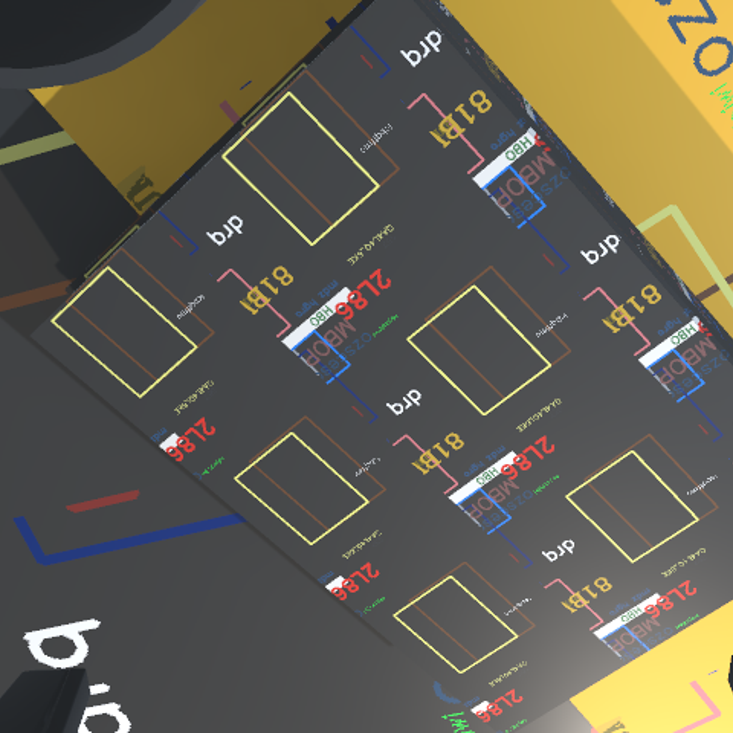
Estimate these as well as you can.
- What is the separation between the fingertips and the book? [centimeters]
- 11.5 cm
- Test item: indicate whether the point at (697, 492) is located left or right of the gripper.
- Right
- distance left right from fingers to the point at (332, 608)? [centimeters]
- Left 2.0 cm
- Along the approach direction, how far must the gripper still advance to reach the point at (332, 608)? [centimeters]
- 14.8 cm
- sideways move needed to align with the point at (8, 571)? [centimeters]
- Left 12.0 cm
